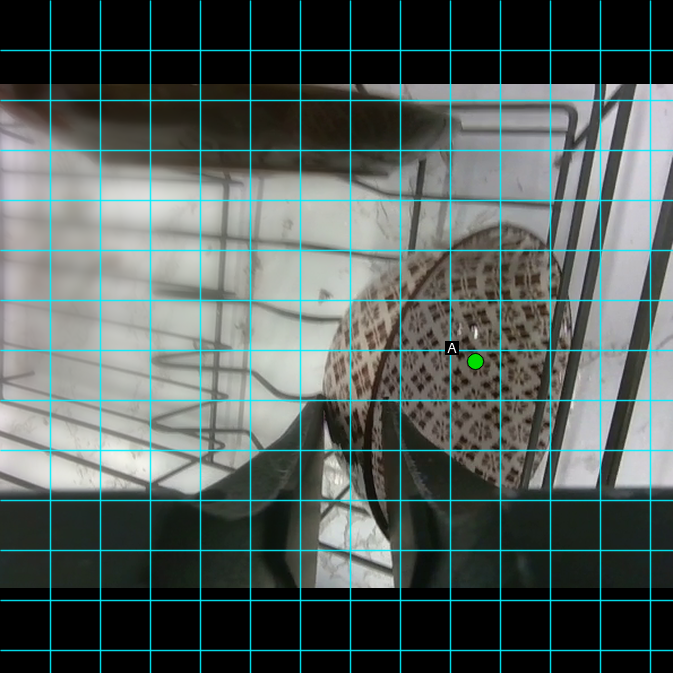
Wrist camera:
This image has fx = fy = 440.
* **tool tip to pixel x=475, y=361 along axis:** 4.9 centimeters
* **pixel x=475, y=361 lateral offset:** 5.6 centimeters to the right
